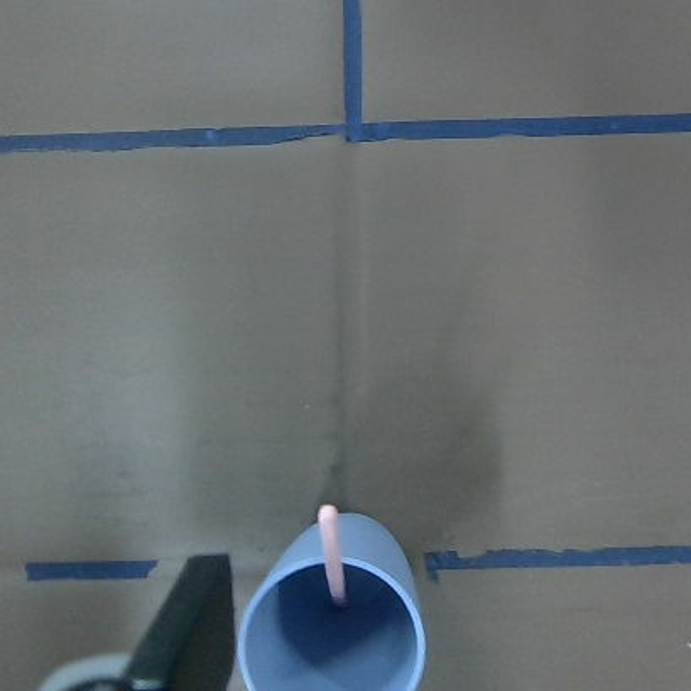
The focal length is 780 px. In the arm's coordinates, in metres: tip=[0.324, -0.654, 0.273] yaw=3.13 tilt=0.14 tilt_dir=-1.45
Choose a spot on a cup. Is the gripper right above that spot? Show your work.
Cup: pixel (301, 641)
Spot straight below the gripper: (442, 412)
Gap right in the picture ~ -0.072 m
Gap up in the picture ~ -0.107 m
Picture right, in the arm's axes = (cos(yaw), sin(yaw)) = (cos(3.13), sin(3.13)) = (-1.000, 0.012)
Picture up, in the arm's axes = (-sin(yaw), cos(yaw)) = (-0.012, -1.000)
Move = gap right * picture right + gap up * picture up = -0.072 * (-1.000, 0.012) + (-0.107) * (-0.012, -1.000) = (0.073, 0.106) m
New position = tip + move = (0.324, -0.654) + (0.073, 0.106) = (0.397, -0.548) m
Distance to move = sqrt(0.073**2 + 0.106**2) = 0.129 m
Lined up (within 0.02 m)? 0.129 >= 0.02, so no
